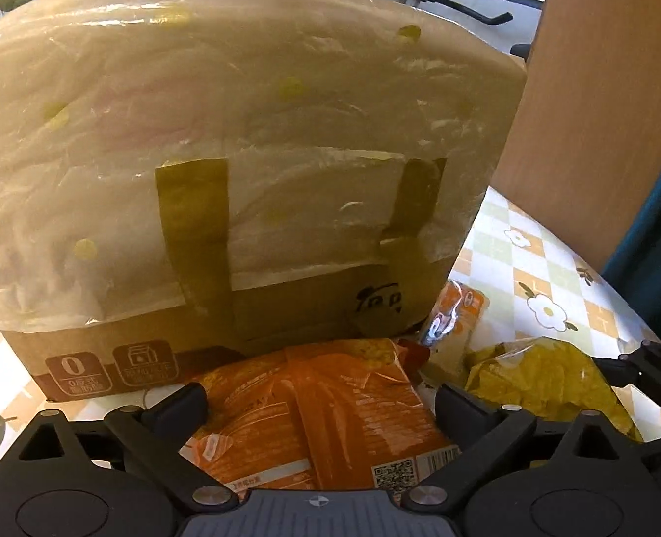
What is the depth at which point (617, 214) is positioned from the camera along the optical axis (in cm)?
42.6

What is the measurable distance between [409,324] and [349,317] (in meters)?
0.057

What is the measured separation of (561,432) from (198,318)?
156mm

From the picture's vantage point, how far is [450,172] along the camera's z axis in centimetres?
17.4

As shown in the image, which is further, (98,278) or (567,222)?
(567,222)

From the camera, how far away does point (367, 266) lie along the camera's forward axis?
7.52 inches

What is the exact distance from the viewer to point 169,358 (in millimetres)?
178

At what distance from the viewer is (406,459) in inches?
4.86

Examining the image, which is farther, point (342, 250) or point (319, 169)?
point (342, 250)

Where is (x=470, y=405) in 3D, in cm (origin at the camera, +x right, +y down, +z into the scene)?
(4.5, 4.3, 10.4)

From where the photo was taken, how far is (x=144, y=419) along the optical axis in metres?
0.088

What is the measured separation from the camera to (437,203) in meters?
0.183

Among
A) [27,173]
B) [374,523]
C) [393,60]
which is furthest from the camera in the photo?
[393,60]

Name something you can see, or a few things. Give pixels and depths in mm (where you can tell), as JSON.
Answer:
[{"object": "orange snack bag", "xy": [326, 410]}, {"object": "cardboard box", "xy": [228, 165], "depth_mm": 126}]

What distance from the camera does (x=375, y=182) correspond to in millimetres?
158

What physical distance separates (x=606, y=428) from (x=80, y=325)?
0.662ft

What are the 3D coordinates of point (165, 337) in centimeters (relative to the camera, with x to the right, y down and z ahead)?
(-8.2, 3.3, 16.7)

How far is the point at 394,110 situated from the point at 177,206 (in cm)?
9.3
